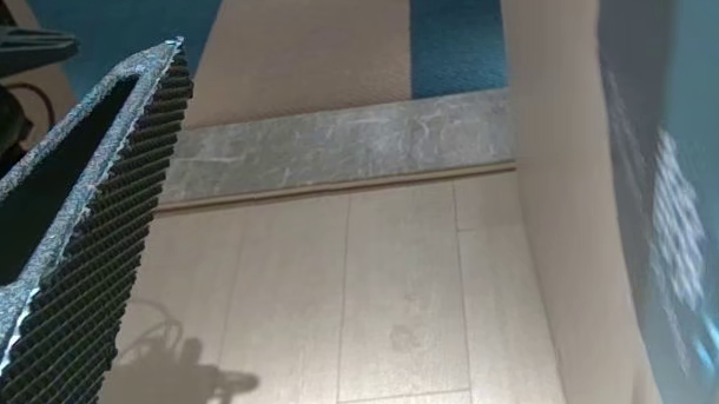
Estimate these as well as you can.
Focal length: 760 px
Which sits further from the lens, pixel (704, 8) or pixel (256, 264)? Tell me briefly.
Pixel (256, 264) is farther.
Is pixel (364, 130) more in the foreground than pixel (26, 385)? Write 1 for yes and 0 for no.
0
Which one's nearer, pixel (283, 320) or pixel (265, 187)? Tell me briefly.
Pixel (283, 320) is nearer.
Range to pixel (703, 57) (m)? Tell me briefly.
I'd say 0.10m.
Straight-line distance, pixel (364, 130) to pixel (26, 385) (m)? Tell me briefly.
1.50m
